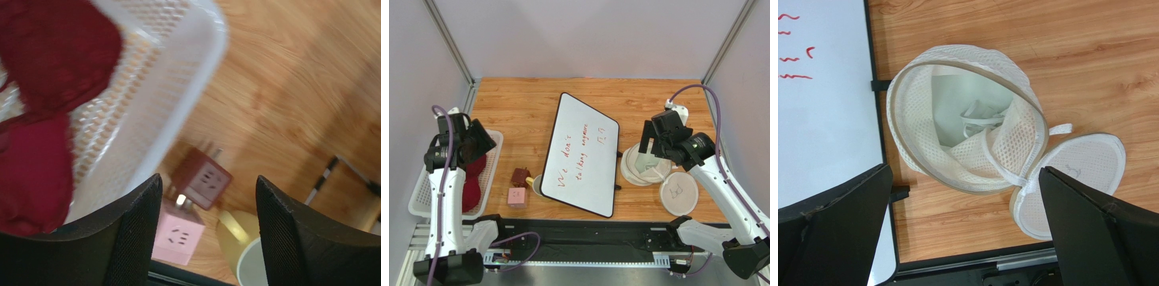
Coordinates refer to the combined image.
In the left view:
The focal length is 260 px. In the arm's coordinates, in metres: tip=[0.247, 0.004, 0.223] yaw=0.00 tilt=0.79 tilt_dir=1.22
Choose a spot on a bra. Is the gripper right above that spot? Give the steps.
Bra: pixel (48, 54)
Where the gripper would land: (157, 138)
Offset right in the picture ≈ -0.115 m
Offset up in the picture ≈ 0.095 m
Picture right, in the arm's axes = (cos(yaw), sin(yaw)) = (cos(0.00), sin(0.00)) = (1.000, 0.000)
Picture up, in the arm's axes = (-sin(yaw), cos(yaw)) = (0.000, 1.000)
Move = offset right · picture right + offset up · picture up = -0.115 · (1.000, 0.000) + 0.095 · (0.000, 1.000) = (-0.115, 0.095) m
New position = tip + move = (0.247, 0.004) + (-0.115, 0.095) = (0.132, 0.099) m
Distance to move = √((-0.115)² + 0.095²) = 0.149 m
Lined up (within 0.02 m)? 0.149 ≥ 0.02, so no
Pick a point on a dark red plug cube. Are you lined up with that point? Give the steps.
Dark red plug cube: pixel (203, 182)
Where the gripper would land: (157, 138)
Offset right in the picture ≈ 0.048 m
Offset up in the picture ≈ -0.050 m
Picture right, in the arm's axes = (cos(yaw), sin(yaw)) = (cos(0.00), sin(0.00)) = (1.000, 0.000)
Picture up, in the arm's axes = (-sin(yaw), cos(yaw)) = (0.000, 1.000)
Move = offset right · picture right + offset up · picture up = 0.048 · (1.000, 0.000) + (-0.050) · (0.000, 1.000) = (0.048, -0.050) m
New position = tip + move = (0.247, 0.004) + (0.048, -0.050) = (0.295, -0.046) m
Distance to move = √(0.048² + (-0.050)²) = 0.069 m
Lined up (within 0.02 m)? 0.069 ≥ 0.02, so no
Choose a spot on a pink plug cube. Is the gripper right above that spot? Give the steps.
Pink plug cube: pixel (176, 235)
Where the gripper would land: (157, 138)
Offset right in the picture ≈ 0.014 m
Offset up in the picture ≈ -0.117 m
Picture right, in the arm's axes = (cos(yaw), sin(yaw)) = (cos(0.00), sin(0.00)) = (1.000, 0.000)
Picture up, in the arm's axes = (-sin(yaw), cos(yaw)) = (0.000, 1.000)
Move = offset right · picture right + offset up · picture up = 0.014 · (1.000, 0.000) + (-0.117) · (0.000, 1.000) = (0.014, -0.117) m
New position = tip + move = (0.247, 0.004) + (0.014, -0.117) = (0.261, -0.113) m
Distance to move = √(0.014² + (-0.117)²) = 0.118 m
Lined up (within 0.02 m)? 0.118 ≥ 0.02, so no
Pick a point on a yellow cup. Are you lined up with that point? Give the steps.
Yellow cup: pixel (244, 250)
Where the gripper would land: (157, 138)
Offset right in the picture ≈ 0.087 m
Offset up in the picture ≈ -0.126 m
Picture right, in the arm's axes = (cos(yaw), sin(yaw)) = (cos(0.00), sin(0.00)) = (1.000, 0.000)
Picture up, in the arm's axes = (-sin(yaw), cos(yaw)) = (0.000, 1.000)
Move = offset right · picture right + offset up · picture up = 0.087 · (1.000, 0.000) + (-0.126) · (0.000, 1.000) = (0.087, -0.126) m
New position = tip + move = (0.247, 0.004) + (0.087, -0.126) = (0.334, -0.122) m
Distance to move = √(0.087² + (-0.126)²) = 0.153 m
Lined up (within 0.02 m)? 0.153 ≥ 0.02, so no
